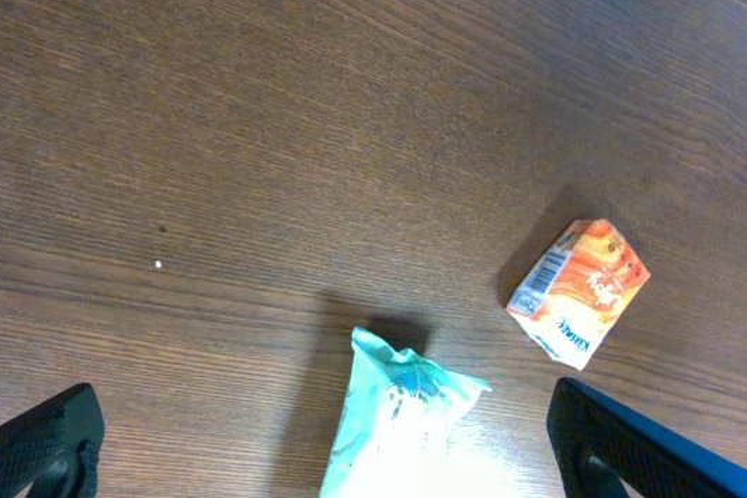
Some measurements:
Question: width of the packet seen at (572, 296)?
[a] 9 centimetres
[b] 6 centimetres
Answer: b

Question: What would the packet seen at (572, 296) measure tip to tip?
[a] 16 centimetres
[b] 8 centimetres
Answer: b

